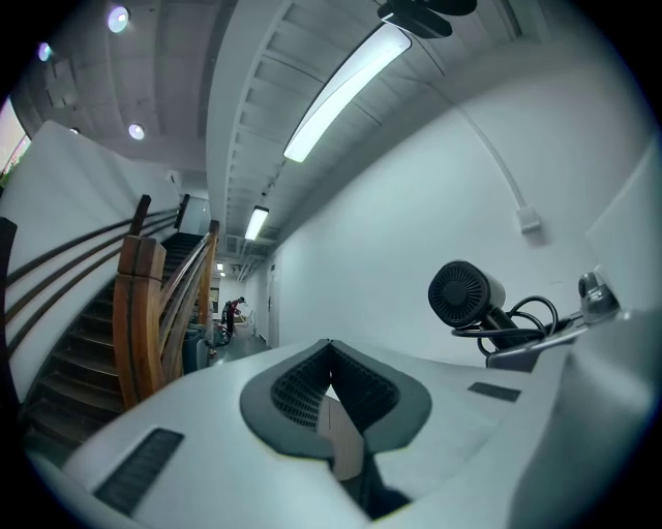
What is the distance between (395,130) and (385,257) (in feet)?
3.649

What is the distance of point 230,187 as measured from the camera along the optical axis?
6.530 ft

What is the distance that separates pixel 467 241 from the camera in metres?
0.628

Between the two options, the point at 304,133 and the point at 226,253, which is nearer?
the point at 304,133

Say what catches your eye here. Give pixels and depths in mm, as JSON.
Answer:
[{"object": "hair dryer", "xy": [467, 294], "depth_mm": 132}]

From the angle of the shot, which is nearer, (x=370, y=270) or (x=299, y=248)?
(x=370, y=270)

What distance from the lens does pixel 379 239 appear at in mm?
1107

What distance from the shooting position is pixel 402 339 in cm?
83.9

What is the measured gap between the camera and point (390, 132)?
107.5 centimetres

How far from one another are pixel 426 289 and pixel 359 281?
1.765ft

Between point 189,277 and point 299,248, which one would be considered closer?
point 189,277

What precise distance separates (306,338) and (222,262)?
4.423m

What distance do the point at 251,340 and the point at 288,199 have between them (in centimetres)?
417.9

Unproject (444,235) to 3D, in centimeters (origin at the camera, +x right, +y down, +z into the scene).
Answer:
(61.3, -16.1, 72.7)

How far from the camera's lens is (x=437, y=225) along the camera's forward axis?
764 millimetres

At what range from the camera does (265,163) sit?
1656 mm

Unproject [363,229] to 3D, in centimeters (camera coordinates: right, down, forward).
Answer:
(27.2, -28.8, 125.0)

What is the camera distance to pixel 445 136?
2.298 feet
